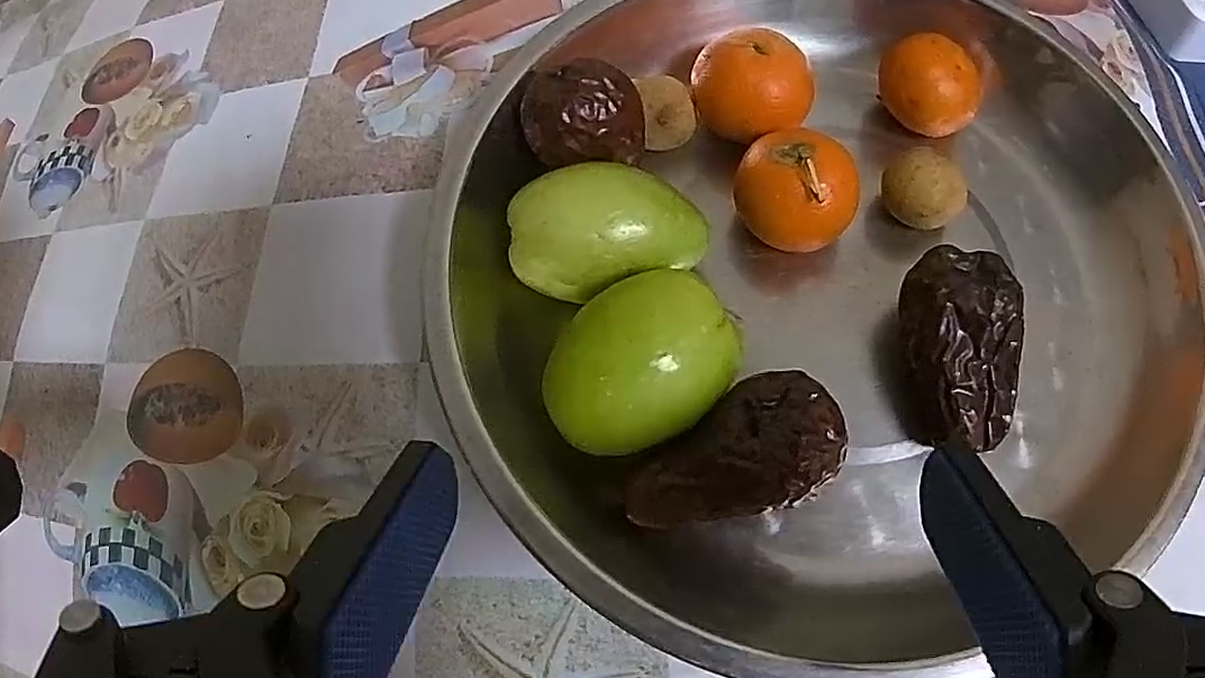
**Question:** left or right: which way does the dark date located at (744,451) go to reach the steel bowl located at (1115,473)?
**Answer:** right

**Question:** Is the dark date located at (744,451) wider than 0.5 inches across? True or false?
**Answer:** true

